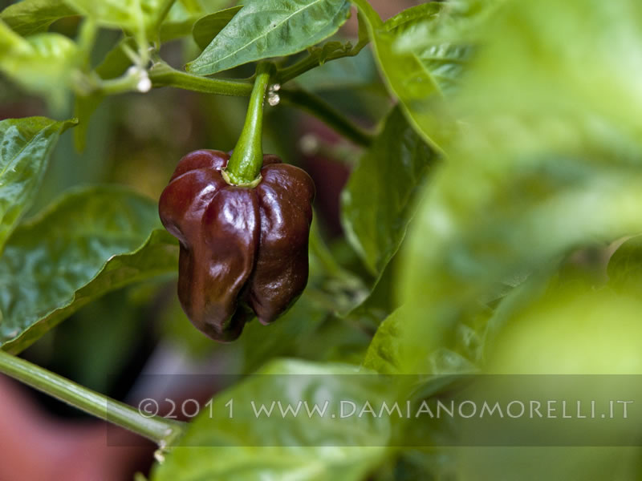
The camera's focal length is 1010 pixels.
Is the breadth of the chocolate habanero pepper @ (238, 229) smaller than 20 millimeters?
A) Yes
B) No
B
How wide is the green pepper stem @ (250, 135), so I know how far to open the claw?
6 millimeters
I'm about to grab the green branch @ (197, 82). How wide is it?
4 millimeters
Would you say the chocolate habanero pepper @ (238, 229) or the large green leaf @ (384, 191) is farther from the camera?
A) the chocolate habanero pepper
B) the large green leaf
B
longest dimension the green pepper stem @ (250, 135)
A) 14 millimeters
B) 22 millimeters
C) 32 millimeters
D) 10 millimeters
C
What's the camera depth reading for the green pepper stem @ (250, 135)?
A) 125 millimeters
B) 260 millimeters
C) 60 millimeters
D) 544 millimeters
B
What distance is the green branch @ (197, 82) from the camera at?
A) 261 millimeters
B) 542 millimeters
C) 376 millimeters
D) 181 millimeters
A
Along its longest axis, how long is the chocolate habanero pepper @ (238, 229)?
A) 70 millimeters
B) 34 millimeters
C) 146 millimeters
A
